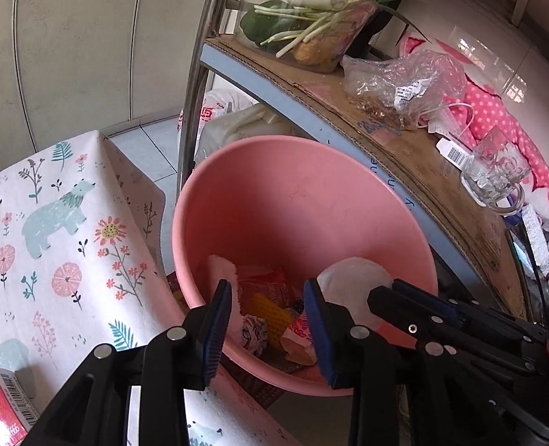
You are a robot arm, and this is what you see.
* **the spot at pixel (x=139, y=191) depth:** 239 millimeters
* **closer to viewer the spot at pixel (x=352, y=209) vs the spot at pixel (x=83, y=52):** the spot at pixel (x=352, y=209)
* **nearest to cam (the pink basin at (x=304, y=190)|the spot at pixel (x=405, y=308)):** the spot at pixel (x=405, y=308)
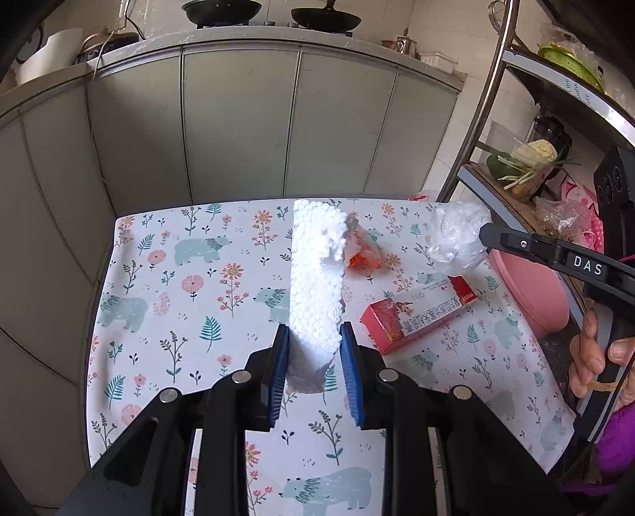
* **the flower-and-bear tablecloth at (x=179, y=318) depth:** 189 millimeters
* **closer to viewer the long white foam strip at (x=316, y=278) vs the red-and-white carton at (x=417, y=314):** the long white foam strip
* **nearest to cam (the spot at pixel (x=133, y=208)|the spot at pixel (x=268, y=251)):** the spot at pixel (x=268, y=251)
